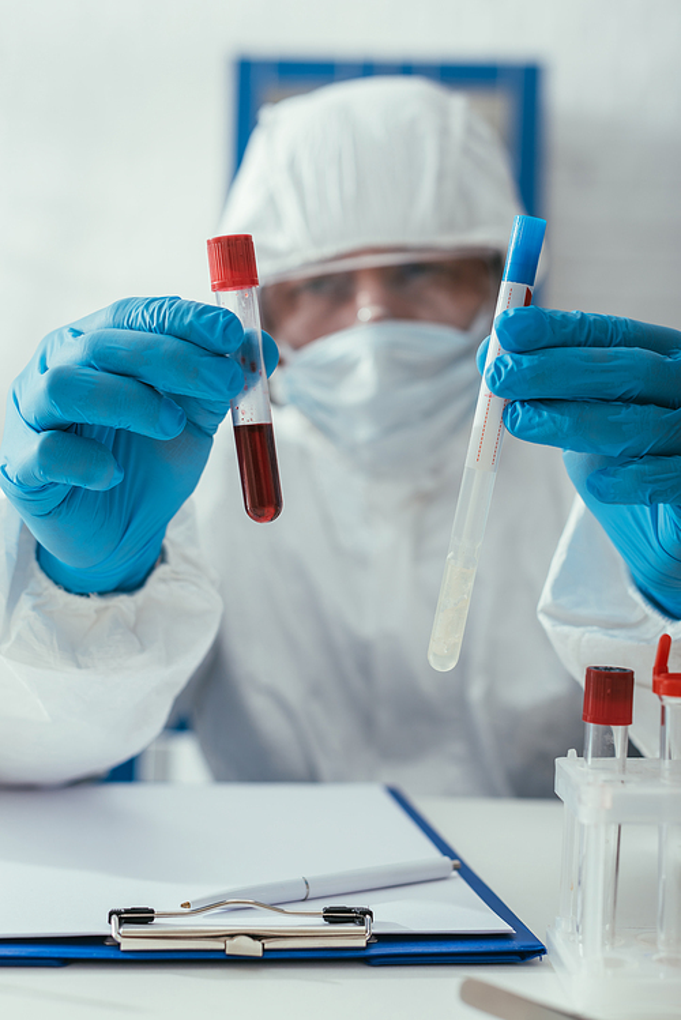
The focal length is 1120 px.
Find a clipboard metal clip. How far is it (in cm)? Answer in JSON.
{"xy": [240, 933], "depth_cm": 37.7}
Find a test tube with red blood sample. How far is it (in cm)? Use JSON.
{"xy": [255, 376], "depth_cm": 44.5}
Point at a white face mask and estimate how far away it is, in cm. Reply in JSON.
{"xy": [387, 388], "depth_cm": 70.7}
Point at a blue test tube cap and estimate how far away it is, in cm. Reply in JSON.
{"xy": [525, 249], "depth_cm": 41.9}
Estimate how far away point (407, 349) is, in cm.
71.7
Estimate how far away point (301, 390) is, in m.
0.741
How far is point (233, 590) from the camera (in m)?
0.781
